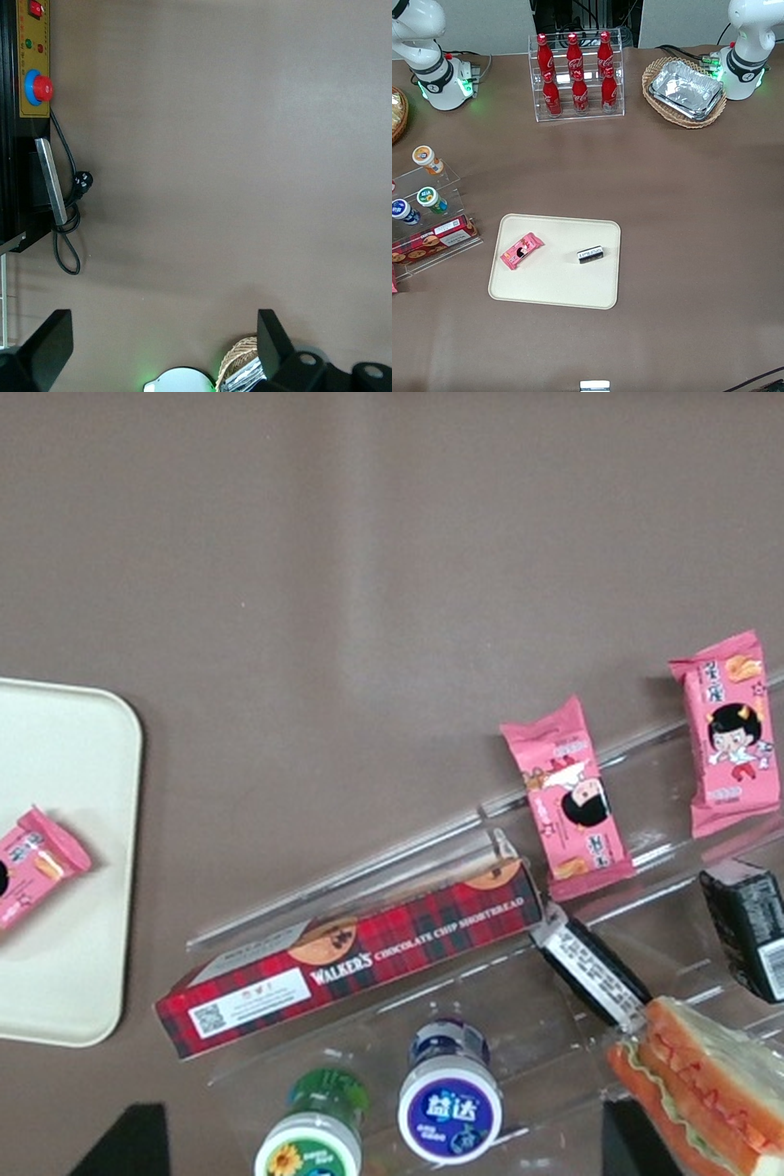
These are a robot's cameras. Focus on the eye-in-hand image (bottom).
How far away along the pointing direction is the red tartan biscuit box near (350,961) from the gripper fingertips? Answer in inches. It's 11.0 inches.
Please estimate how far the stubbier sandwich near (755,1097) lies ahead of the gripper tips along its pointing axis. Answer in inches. Approx. 5.9 inches.
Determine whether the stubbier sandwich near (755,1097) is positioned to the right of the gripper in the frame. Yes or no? yes
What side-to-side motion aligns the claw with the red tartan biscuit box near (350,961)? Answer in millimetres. Something like 44 millimetres to the left.
